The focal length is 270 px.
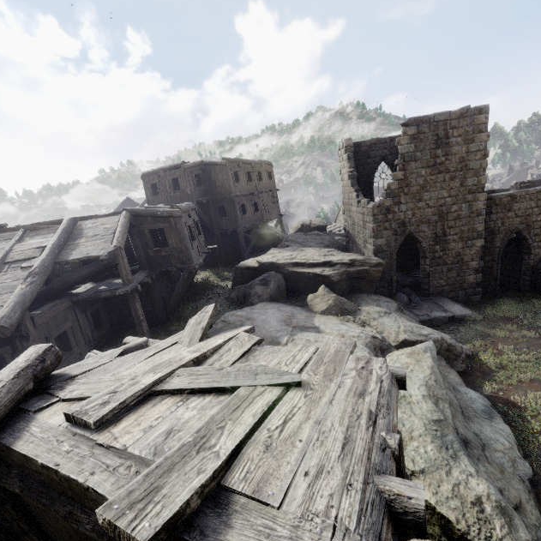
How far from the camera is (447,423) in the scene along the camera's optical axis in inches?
239

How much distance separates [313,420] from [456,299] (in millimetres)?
17072

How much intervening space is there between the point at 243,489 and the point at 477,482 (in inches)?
210

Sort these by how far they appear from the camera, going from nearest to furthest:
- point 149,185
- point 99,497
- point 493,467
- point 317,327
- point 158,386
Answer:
point 99,497 → point 158,386 → point 493,467 → point 317,327 → point 149,185

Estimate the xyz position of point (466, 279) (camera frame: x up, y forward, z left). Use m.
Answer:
(-0.54, 15.73, -11.24)

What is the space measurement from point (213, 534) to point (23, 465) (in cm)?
238

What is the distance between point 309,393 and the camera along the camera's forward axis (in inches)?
122

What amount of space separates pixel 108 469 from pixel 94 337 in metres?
12.0

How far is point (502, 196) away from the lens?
15.6 m

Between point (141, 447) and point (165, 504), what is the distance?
873mm

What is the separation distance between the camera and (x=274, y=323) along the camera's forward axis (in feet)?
34.5

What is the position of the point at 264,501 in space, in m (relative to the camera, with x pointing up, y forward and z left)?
(-1.54, 1.84, 0.04)

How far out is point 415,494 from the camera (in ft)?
6.21

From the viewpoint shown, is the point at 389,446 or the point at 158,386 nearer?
the point at 389,446

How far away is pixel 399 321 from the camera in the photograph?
11.4 metres

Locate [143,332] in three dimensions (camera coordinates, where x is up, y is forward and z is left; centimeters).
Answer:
(-268, 1193, 552)

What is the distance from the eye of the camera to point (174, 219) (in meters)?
13.1

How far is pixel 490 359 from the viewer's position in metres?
10.2

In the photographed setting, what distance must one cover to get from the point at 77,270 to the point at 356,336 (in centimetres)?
1103

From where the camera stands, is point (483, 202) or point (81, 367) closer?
point (81, 367)

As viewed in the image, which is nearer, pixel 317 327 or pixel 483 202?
pixel 317 327

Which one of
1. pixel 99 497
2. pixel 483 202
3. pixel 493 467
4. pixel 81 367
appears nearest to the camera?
pixel 99 497

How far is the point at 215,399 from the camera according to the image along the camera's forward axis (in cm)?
314
